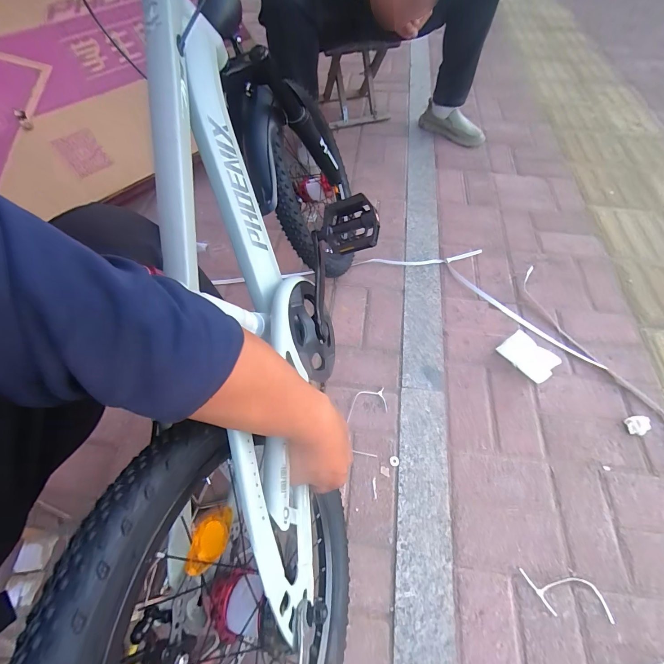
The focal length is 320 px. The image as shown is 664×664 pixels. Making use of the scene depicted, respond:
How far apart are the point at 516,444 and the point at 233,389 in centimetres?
65.5

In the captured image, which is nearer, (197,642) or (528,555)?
(197,642)

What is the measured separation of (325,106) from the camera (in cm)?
145.8

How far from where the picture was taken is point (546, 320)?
82.0 cm

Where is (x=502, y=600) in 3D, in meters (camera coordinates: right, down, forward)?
(0.289, 0.452, 0.546)

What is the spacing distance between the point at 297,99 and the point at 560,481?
2.984ft

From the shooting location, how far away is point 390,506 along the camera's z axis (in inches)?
24.90

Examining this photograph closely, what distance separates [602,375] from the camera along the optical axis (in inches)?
28.93

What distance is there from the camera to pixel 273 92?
1.931ft

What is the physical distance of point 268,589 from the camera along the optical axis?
308 mm

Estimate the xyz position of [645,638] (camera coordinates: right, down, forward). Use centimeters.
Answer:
(50.1, 48.8, 51.5)

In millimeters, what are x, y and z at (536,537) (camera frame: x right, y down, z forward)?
(377, 377, 591)

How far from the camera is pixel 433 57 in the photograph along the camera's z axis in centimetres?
128.5

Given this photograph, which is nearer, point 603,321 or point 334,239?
point 334,239

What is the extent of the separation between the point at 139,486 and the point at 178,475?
0.100 feet

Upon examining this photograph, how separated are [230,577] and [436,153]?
1.314 metres

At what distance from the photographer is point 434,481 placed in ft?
2.112

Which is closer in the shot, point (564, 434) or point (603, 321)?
point (564, 434)

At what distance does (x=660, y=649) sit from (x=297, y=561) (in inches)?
24.64

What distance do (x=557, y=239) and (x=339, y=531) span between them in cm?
98.4

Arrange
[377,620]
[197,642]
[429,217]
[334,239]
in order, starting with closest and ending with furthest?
[197,642] → [334,239] → [377,620] → [429,217]

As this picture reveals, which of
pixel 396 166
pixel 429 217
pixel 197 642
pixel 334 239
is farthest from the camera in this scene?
pixel 396 166

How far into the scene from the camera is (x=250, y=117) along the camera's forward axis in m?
0.596
